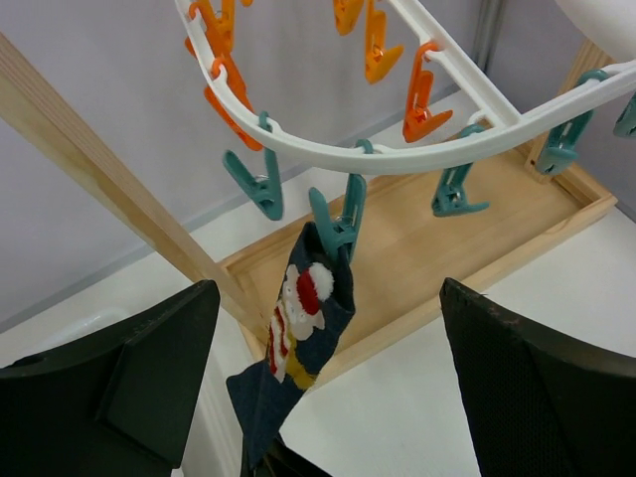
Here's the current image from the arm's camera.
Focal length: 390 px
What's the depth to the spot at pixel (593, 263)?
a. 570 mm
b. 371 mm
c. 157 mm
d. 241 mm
a
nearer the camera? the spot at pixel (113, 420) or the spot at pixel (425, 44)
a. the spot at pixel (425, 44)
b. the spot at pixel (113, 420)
b
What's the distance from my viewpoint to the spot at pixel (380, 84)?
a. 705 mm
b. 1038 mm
a
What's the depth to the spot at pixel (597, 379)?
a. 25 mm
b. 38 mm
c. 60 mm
c
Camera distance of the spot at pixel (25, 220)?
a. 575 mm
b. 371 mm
a
